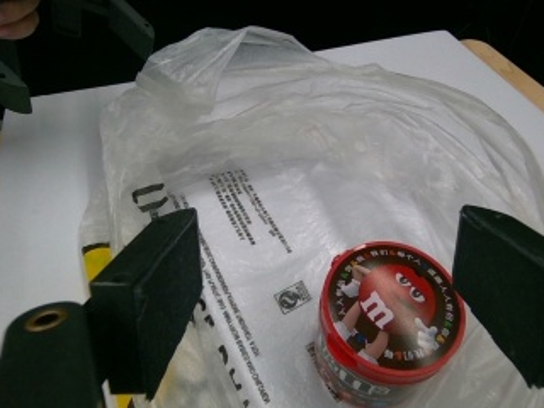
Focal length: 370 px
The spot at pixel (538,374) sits 7 cm from the camera.
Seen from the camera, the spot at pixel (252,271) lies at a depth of 26 cm.
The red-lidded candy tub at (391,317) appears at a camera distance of 15 cm.
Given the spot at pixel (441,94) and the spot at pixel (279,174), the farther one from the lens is the spot at pixel (279,174).
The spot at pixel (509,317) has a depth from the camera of 8 cm.
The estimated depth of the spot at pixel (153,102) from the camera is 28 cm.
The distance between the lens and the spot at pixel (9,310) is 25 cm.
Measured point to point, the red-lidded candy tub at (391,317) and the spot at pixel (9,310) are 24 cm apart.
